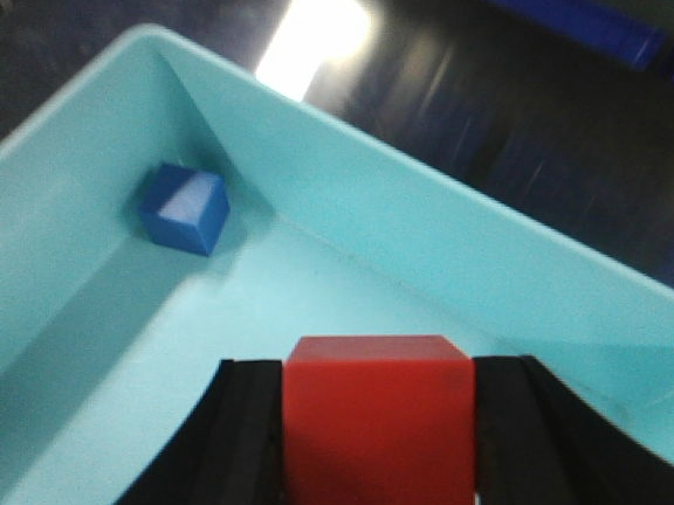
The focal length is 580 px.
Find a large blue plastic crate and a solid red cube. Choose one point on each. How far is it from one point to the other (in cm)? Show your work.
Large blue plastic crate: at (349, 239), depth ≈ 33.6 cm
Solid red cube: at (378, 408), depth ≈ 10.1 cm
Gap across the image ≈ 3.4 cm
Depth gap = 33.6 - 10.1 = 23.5 cm
Total distance = sqrt(gap across the image^2 + depth gap^2) = sqrt(3.4^2 + 23.5^2) = 23.7 cm
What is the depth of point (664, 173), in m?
0.415
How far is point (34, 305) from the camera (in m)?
0.299
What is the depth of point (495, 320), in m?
0.323
